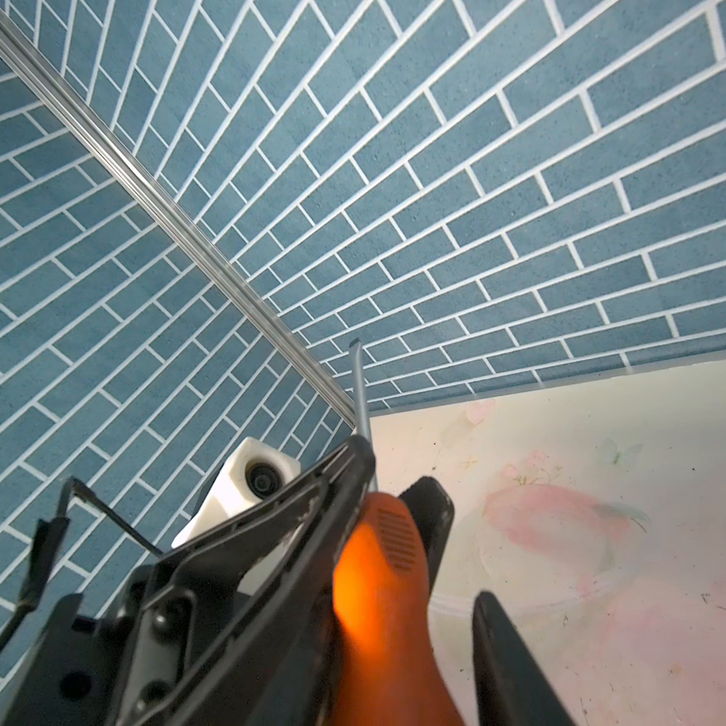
Please estimate the fingertips' distance from the orange screwdriver @ (x=383, y=565).
0.6 inches
